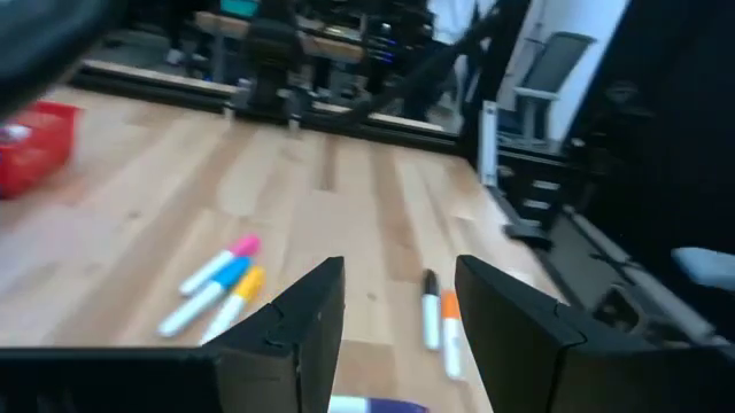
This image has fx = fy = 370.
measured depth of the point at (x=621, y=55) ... 93.9 inches
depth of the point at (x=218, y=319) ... 9.8 inches
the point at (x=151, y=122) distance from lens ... 21.0 inches
